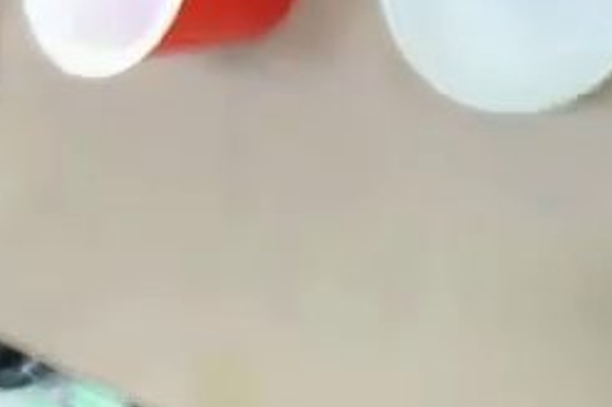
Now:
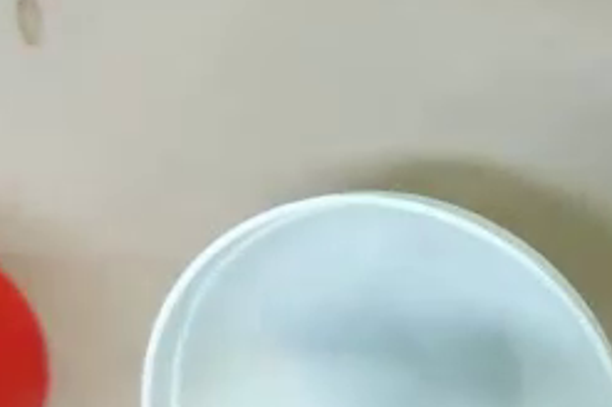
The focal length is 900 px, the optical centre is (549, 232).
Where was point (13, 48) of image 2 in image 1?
out of view
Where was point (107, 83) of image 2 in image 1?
out of view
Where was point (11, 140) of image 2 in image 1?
out of view
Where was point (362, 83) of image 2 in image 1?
out of view
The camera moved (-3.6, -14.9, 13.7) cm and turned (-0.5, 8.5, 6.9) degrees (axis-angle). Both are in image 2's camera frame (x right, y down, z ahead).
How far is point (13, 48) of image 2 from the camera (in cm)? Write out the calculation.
Same point in image 1: out of view, so can't triangulate
Estimated depth ≈ 23.7 cm
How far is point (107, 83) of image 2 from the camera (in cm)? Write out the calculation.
Same point in image 1: out of view, so can't triangulate
Estimated depth ≈ 23.4 cm
